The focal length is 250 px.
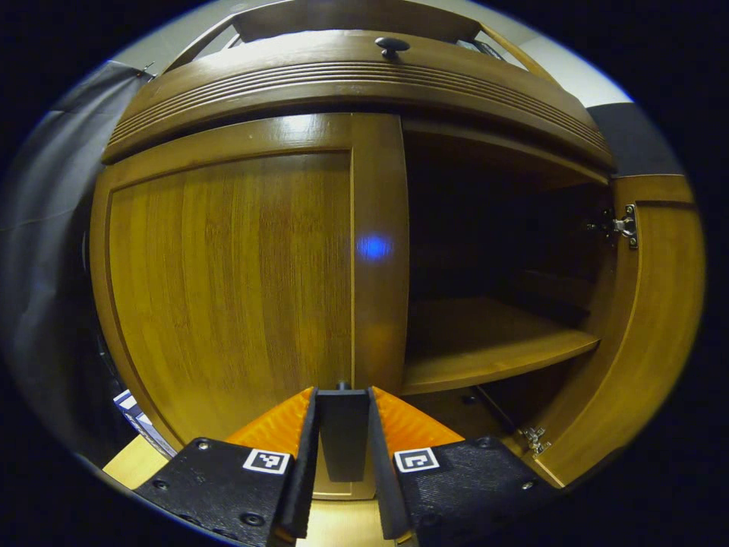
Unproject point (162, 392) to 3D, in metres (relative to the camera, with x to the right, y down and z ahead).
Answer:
(-0.188, 0.128, 0.142)

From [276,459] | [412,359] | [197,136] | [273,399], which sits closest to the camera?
[276,459]

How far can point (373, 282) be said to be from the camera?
0.468ft

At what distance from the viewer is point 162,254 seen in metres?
0.13

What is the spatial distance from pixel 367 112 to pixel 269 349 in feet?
0.62

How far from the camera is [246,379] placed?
0.482ft

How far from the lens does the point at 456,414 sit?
15.80 inches

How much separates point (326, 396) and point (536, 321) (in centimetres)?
28.7

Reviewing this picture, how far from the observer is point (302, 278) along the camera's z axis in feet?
0.46

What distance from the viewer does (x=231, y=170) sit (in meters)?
0.12

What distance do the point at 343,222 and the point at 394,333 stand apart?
84 mm

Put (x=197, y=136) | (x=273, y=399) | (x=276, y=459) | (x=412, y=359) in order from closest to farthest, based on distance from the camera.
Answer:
(x=276, y=459), (x=197, y=136), (x=273, y=399), (x=412, y=359)

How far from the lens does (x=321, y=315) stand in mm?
145

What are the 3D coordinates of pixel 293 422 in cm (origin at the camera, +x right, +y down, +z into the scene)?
(-3.2, 7.9, 8.9)

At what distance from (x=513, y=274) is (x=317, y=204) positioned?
36.4 centimetres

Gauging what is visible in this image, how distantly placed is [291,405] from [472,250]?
42.4 cm

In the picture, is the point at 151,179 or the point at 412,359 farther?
the point at 412,359

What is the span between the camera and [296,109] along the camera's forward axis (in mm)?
116

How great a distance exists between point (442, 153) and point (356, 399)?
8.57 inches

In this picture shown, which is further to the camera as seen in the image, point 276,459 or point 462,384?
point 462,384

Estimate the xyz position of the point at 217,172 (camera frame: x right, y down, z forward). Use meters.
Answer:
(-0.090, -0.073, 0.119)

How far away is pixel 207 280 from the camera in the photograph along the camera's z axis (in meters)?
0.13
